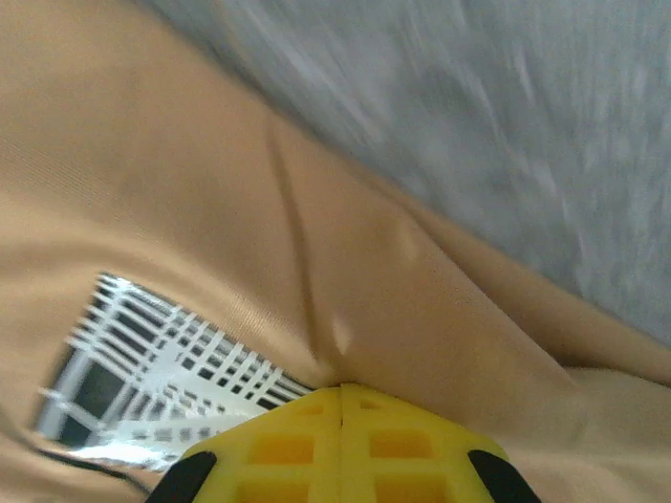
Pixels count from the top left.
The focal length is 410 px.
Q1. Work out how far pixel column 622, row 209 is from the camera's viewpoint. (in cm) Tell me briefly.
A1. Estimated at 7.3 centimeters.

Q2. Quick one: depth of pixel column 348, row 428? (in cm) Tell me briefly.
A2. About 7.1 centimeters.

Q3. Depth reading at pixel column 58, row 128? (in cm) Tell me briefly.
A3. 8.9 centimeters.

